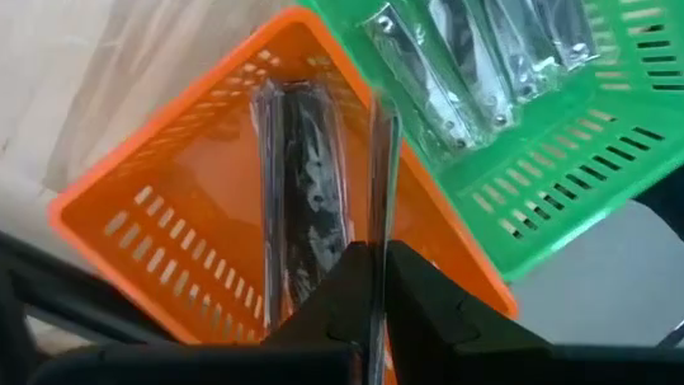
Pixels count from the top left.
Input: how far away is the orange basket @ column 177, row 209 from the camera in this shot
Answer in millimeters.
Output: It's about 195 mm away.
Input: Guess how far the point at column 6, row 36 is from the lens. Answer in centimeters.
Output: Approximately 16.6 cm.
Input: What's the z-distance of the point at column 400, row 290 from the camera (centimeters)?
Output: Estimated at 8.1 cm.
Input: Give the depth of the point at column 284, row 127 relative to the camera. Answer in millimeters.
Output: It's about 173 mm away.
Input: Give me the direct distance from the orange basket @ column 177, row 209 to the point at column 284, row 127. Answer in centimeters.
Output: 6.9 cm or so.
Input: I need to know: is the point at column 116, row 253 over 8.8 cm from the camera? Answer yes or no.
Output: Yes.
